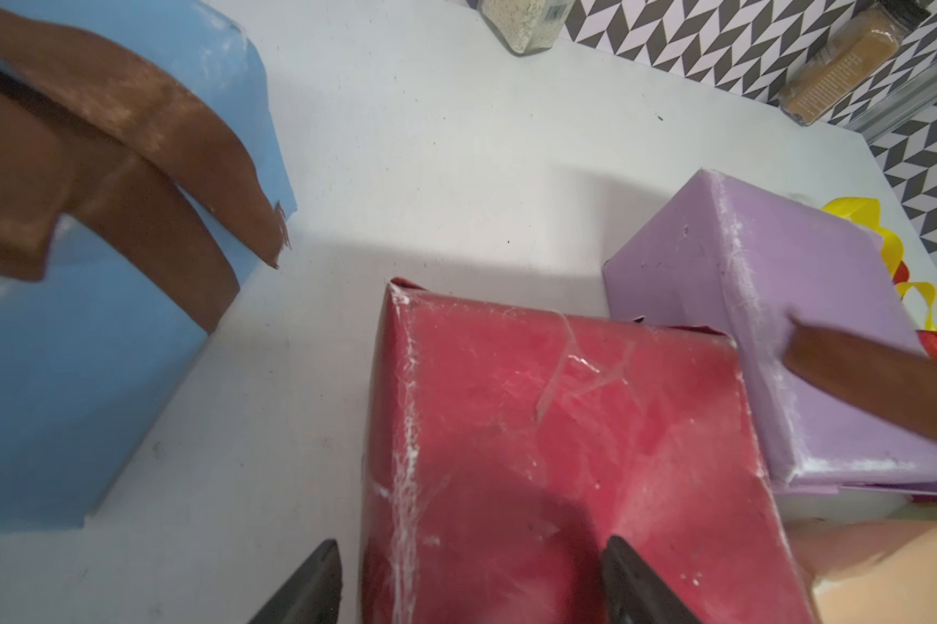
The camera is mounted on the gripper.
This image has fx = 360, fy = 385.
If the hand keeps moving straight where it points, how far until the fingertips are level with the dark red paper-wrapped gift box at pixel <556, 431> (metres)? 0.011 m.
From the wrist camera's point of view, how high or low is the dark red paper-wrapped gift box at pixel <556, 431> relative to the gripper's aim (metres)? Up by 0.024 m.
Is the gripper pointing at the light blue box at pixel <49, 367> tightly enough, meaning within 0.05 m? Nope.
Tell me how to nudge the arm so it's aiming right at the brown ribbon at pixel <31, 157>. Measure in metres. Left by 0.078 m, up by 0.085 m.
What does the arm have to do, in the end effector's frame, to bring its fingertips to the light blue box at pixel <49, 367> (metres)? Left by 0.086 m, up by 0.047 m, forward by 0.005 m.
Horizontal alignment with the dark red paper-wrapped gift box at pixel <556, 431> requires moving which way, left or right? Right.
